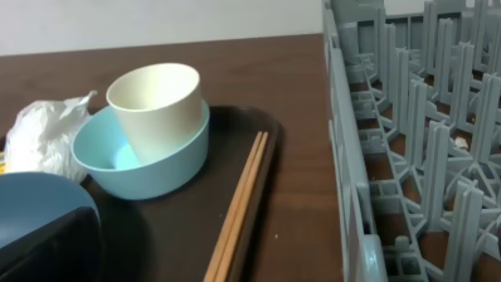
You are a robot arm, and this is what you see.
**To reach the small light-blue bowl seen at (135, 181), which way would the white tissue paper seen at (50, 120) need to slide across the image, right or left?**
right

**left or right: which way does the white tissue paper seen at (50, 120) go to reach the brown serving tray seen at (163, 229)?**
right

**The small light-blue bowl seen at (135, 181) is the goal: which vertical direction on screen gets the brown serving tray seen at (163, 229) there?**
up

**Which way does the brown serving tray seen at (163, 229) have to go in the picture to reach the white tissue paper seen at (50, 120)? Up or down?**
up

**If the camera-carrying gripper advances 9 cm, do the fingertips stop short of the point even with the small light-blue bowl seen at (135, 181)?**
yes

